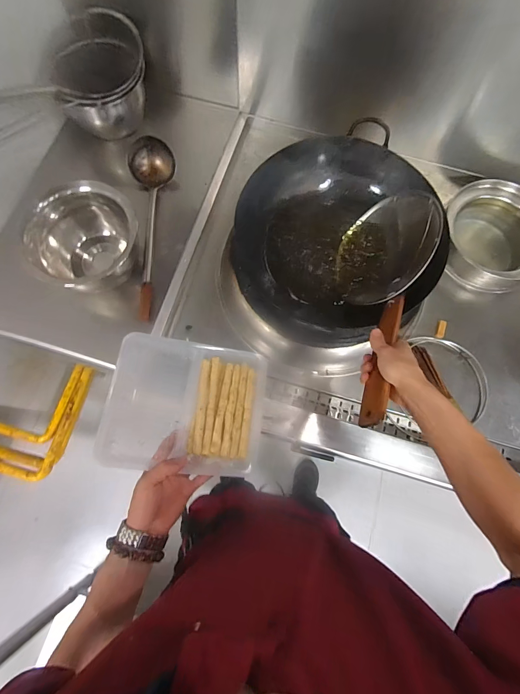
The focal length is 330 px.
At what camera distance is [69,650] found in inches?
15.62

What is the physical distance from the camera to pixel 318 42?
1.079 meters

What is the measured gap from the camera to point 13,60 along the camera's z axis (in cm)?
87.1

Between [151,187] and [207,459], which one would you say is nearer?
[207,459]

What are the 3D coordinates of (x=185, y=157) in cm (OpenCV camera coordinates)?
(-24.2, -61.8, 108.8)

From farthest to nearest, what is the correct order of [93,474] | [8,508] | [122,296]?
[93,474] > [8,508] > [122,296]

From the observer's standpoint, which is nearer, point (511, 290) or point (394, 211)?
point (394, 211)

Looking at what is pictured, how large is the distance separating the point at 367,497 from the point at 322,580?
1273 millimetres

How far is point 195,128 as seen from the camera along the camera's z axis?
3.485 feet

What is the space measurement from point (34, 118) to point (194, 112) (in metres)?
0.442

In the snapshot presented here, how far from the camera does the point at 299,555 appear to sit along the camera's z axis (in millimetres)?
438

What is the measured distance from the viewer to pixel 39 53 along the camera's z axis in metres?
0.916

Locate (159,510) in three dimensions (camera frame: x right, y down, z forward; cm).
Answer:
(-14.1, 23.0, 46.8)

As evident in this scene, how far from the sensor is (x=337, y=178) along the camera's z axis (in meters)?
0.801

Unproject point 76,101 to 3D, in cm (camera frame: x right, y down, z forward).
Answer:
(-45.9, -61.3, 83.3)

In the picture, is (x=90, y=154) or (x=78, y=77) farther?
(x=90, y=154)

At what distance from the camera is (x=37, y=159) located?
931mm

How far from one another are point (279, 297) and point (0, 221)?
77.7 centimetres

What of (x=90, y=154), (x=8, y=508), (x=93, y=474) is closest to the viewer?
(x=90, y=154)

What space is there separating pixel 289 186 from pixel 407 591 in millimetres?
787

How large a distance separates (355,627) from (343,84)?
1381mm

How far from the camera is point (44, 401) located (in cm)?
127.4

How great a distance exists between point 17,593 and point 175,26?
2329 millimetres
